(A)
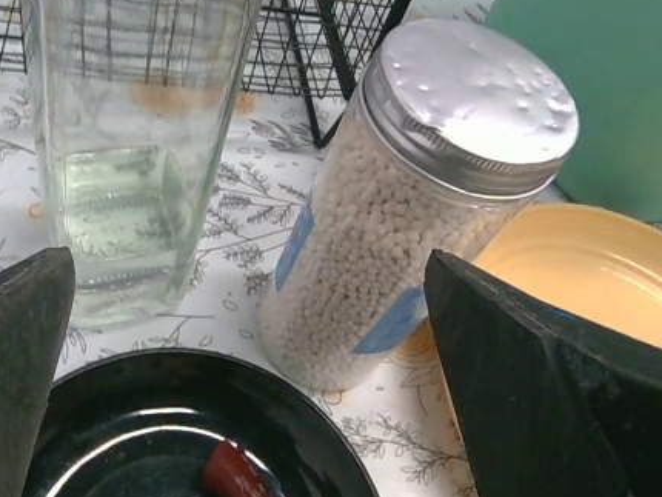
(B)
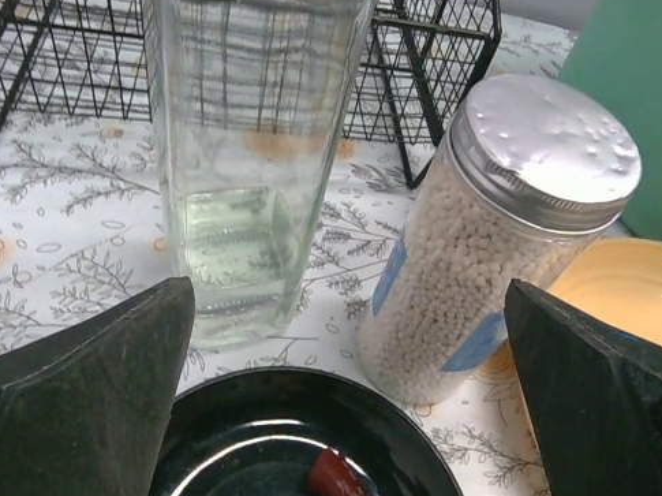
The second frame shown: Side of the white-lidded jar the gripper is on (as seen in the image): left
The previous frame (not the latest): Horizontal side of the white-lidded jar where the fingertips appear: left
